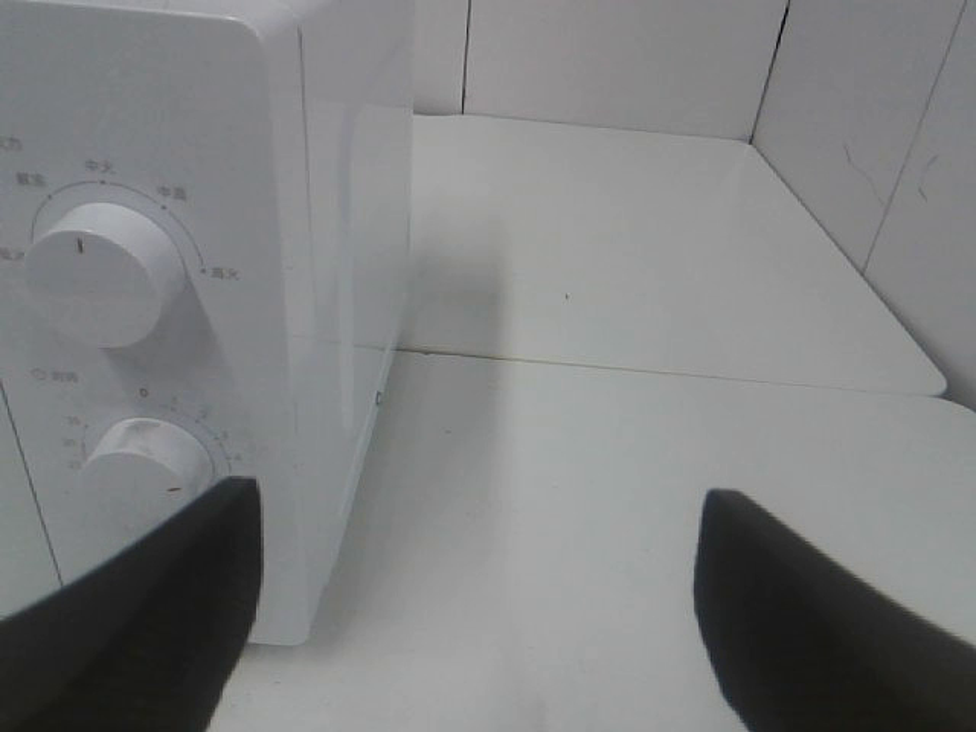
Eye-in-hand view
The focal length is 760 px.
Input: How far off is the round button near (107, 275) from the fingertips in each gripper direction?
Output: 9.9cm left, 1.5cm up, 9.8cm forward
Input: How far are you from the round dial near (147, 468)? Measure from the fingertips.
Output: 15.9cm
